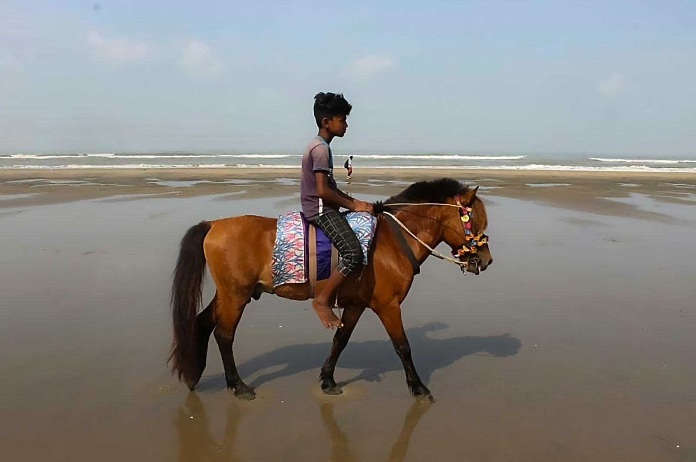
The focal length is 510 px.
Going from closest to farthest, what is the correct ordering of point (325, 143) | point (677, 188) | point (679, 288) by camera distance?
1. point (325, 143)
2. point (679, 288)
3. point (677, 188)

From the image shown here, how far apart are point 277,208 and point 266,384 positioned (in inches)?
397

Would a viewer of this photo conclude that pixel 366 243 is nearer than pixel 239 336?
Yes

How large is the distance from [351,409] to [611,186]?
23.5 m

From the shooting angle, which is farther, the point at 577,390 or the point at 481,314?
the point at 481,314

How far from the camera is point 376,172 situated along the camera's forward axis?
34375 millimetres

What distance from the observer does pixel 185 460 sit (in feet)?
11.0

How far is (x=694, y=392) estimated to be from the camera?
4.25m

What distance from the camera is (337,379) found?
473cm

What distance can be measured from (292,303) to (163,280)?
2.04 metres

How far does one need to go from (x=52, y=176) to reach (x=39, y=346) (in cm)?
2599

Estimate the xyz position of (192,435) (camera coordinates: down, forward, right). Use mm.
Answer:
(1453, 3652, -1107)

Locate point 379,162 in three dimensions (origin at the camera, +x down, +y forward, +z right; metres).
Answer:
(-7.04, 52.50, 3.22)

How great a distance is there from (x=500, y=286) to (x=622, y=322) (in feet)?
5.76

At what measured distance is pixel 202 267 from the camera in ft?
14.5

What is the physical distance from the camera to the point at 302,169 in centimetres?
429

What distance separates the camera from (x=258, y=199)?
55.6ft

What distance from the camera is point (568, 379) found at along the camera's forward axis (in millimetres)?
4543

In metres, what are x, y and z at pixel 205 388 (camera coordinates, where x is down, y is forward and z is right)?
(1.37, 4.48, -1.24)

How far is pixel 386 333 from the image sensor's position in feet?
19.2

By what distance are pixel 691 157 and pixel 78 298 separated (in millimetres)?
89825

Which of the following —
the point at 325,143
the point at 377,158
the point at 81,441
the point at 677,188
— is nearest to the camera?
the point at 81,441

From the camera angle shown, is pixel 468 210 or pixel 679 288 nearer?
pixel 468 210
